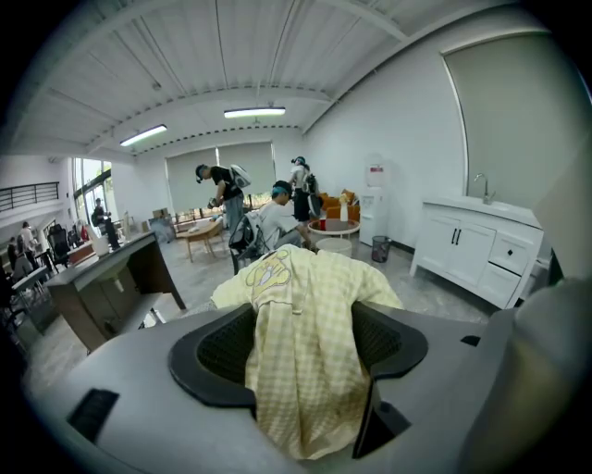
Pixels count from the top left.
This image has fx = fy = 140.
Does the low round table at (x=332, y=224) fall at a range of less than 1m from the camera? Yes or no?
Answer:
no
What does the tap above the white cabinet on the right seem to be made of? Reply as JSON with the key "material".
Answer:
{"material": "metal"}
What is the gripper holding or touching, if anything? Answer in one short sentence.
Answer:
The gripper seems to be holding a yellow and white checked piece of fabric between its dark jaws.
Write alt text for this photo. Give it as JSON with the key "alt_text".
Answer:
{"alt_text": "Fisheye view from a gripper in a bright white room, with several people, small tables and a white sink cabinet in the background."}
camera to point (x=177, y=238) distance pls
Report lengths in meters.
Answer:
3.34m
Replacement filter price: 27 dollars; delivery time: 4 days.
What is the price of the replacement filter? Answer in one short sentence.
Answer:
The replacement filter costs 27 dollars.
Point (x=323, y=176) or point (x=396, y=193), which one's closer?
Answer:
point (x=396, y=193)
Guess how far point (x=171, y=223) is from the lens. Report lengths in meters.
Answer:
3.24m
